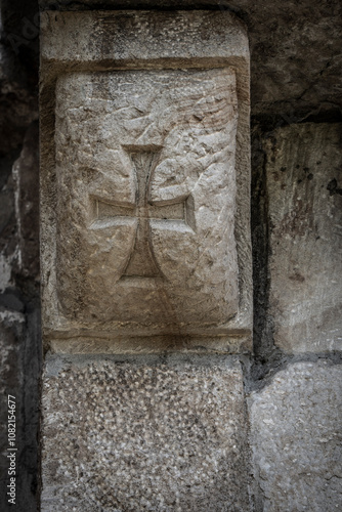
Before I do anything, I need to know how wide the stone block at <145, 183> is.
Probably around 0.30 m.
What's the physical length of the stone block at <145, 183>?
0.50 m end to end.
